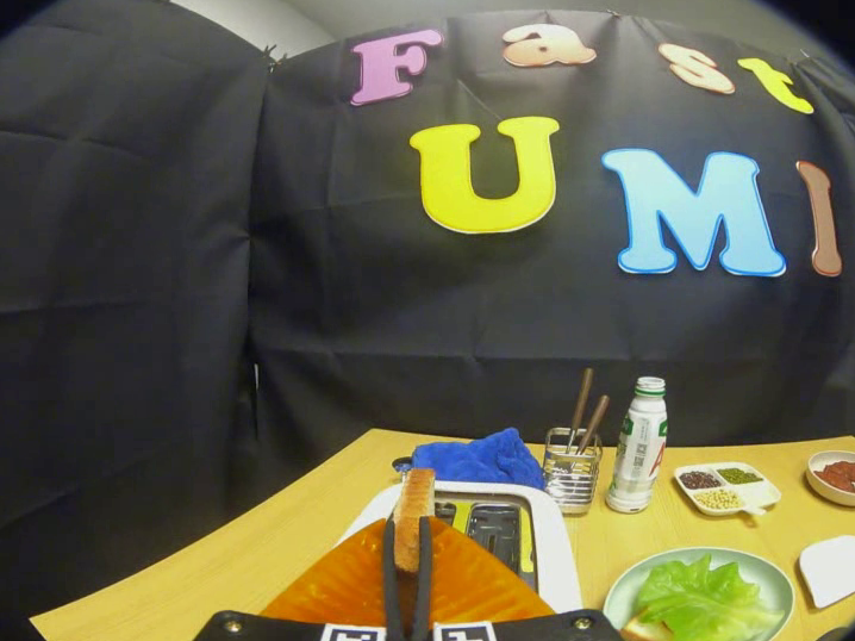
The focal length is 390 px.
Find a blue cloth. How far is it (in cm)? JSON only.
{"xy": [481, 459], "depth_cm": 51.6}
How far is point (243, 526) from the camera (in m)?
0.446
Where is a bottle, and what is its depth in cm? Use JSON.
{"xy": [638, 446], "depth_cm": 41.0}
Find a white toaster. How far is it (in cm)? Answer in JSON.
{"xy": [555, 554], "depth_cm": 16.1}
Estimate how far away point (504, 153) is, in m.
0.652
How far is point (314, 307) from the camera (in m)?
0.854
